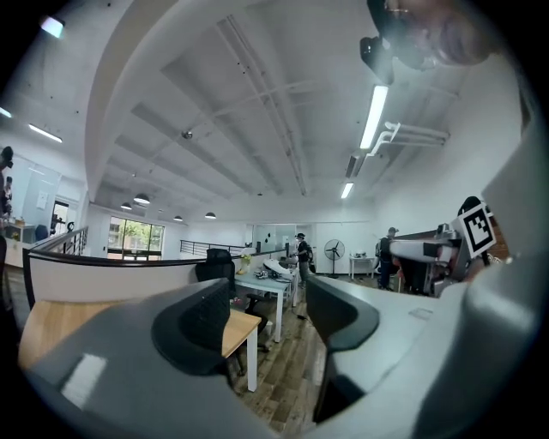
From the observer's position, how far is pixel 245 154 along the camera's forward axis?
3.293 m

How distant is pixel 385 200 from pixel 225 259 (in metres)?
5.211

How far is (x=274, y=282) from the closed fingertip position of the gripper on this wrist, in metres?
1.649

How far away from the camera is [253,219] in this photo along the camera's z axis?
20.261 feet

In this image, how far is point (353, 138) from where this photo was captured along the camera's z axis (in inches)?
91.34

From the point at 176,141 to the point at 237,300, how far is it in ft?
12.950

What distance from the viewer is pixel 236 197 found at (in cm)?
660.2

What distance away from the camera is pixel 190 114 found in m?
2.067

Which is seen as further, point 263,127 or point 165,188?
point 165,188

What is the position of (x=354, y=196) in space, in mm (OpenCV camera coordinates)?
(3493, -846, 4850)

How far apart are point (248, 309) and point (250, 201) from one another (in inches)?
215.80

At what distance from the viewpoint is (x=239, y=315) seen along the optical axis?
2.366 feet

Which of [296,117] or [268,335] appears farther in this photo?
[296,117]

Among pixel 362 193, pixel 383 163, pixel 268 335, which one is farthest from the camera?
pixel 362 193

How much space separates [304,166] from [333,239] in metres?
3.083

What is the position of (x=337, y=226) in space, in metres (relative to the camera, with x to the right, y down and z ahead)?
(2.687, 0.403, 4.909)

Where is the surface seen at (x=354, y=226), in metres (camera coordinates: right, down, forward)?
(3.329, 0.397, 4.643)

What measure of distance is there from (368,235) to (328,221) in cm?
171.9

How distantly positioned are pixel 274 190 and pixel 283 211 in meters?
1.020

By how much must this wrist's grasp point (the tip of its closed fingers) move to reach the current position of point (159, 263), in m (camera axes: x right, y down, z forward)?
(-0.957, 0.344, 0.747)

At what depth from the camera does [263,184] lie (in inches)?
217.61

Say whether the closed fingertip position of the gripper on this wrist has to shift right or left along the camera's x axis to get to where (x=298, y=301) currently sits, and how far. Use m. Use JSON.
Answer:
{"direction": "right", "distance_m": 0.598}

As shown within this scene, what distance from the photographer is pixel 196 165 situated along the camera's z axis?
401.7cm

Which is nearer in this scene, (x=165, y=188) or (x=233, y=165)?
(x=233, y=165)

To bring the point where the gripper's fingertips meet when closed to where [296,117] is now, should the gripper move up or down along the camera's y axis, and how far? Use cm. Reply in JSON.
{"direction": "up", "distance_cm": 194.4}

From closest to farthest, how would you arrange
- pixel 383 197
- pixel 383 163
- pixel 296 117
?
pixel 296 117, pixel 383 163, pixel 383 197

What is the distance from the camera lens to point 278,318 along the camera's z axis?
1.297 metres
